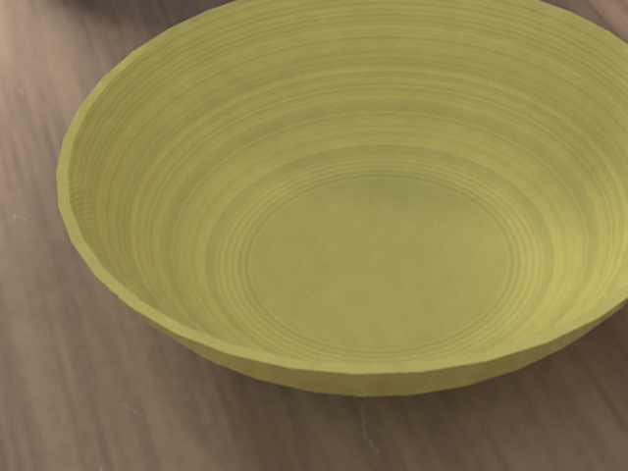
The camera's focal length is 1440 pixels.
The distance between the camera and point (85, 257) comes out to 0.360 m.
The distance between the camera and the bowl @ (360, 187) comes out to 0.443 m.
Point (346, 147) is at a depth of 0.453 m.
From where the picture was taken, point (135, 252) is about 0.396 m away.
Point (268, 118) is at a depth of 0.451 m.
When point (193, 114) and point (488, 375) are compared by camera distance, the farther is point (193, 114).
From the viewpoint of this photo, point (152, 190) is 0.420 m away.
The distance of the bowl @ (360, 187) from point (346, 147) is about 0.017 m.
